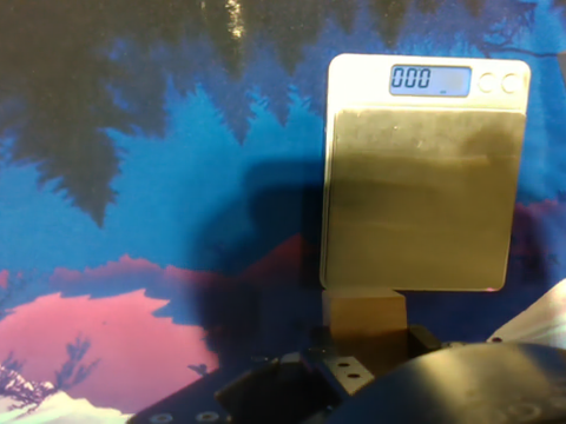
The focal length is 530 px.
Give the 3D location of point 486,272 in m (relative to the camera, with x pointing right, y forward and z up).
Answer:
(0.115, 0.303, -0.034)

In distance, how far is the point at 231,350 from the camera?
0.312m

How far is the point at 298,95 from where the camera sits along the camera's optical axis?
11.13 inches

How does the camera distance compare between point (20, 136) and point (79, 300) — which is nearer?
point (20, 136)

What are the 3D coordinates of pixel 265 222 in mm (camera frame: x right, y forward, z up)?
(-10, 296, -6)

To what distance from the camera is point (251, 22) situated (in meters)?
0.273

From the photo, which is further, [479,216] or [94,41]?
[479,216]

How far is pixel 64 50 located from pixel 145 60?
40mm

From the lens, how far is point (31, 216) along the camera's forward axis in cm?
28.5

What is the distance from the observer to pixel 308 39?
0.908ft

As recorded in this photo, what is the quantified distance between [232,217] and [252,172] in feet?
0.090

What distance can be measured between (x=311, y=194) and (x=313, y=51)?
0.250 feet

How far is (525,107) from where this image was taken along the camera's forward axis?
284 mm

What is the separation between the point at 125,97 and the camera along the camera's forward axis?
10.85 inches

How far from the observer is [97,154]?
0.281 m

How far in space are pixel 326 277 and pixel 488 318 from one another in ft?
0.344

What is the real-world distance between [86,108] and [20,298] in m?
0.112

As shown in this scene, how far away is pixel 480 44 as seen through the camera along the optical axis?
0.933 ft

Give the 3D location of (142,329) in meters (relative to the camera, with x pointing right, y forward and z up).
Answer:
(-0.081, 0.305, -0.067)

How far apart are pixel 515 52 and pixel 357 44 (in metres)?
0.085

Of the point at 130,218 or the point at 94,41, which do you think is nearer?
the point at 94,41
